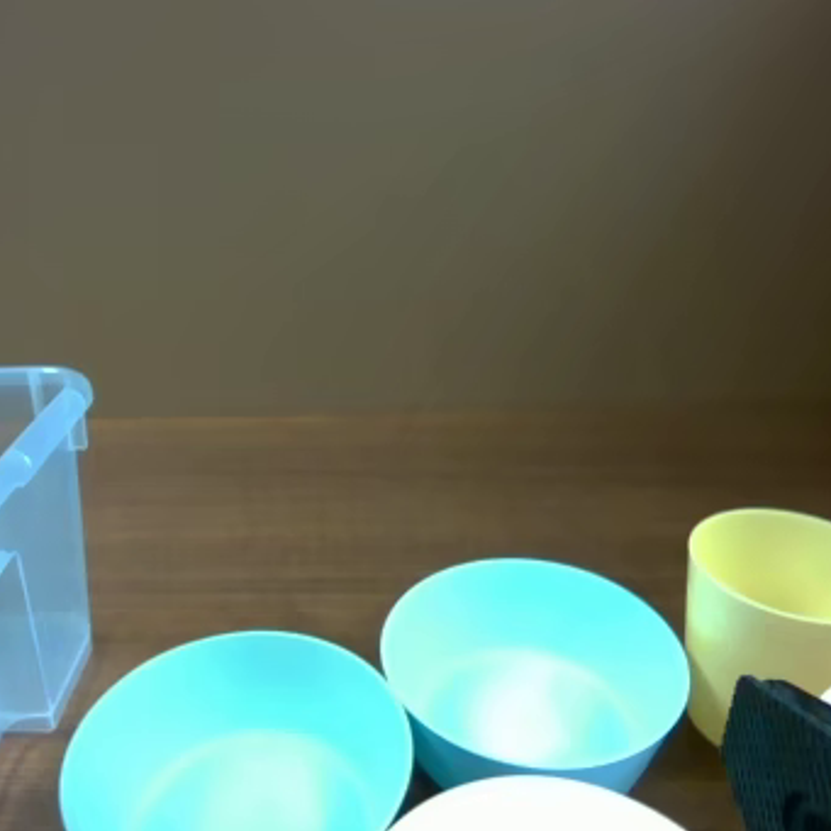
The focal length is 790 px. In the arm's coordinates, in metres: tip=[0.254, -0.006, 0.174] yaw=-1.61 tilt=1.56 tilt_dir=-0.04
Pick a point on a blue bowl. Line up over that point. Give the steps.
Blue bowl: at (237, 763)
Where the gripper would land: below the image
Offset right in the image ≈ -0.055 m
Offset up in the image ≈ 0.158 m
Image right, in the arm's axes = (cos(yaw), sin(yaw)) = (cos(-1.61), sin(-1.61)) = (-0.039, -0.999)
Image up, in the arm's axes = (-sin(yaw), cos(yaw)) = (0.999, -0.039)
Move = offset right · image right + offset up · image up = -0.055 · (-0.039, -0.999) + 0.158 · (0.999, -0.039) = (0.160, 0.049) m
Target = tip + move = (0.254, -0.006) + (0.160, 0.049) = (0.414, 0.043) m
Distance to move = √(0.160² + 0.049²) = 0.167 m
Lined up already (within 0.02 m)? 0.167 ≥ 0.02, so no
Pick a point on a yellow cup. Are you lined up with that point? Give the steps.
Yellow cup: at (800, 588)
Where the gripper would land: below the image
Offset right in the image ≈ 0.183 m
Offset up in the image ≈ 0.205 m
Image right, in the arm's axes = (cos(yaw), sin(yaw)) = (cos(-1.61), sin(-1.61)) = (-0.039, -0.999)
Image up, in the arm's axes = (-sin(yaw), cos(yaw)) = (0.999, -0.039)
Move = offset right · image right + offset up · image up = 0.183 · (-0.039, -0.999) + 0.205 · (0.999, -0.039) = (0.198, -0.191) m
Target = tip + move = (0.254, -0.006) + (0.198, -0.191) = (0.452, -0.197) m
Distance to move = √(0.198² + (-0.191)²) = 0.275 m
Lined up (within 0.02 m)? 0.275 ≥ 0.02, so no
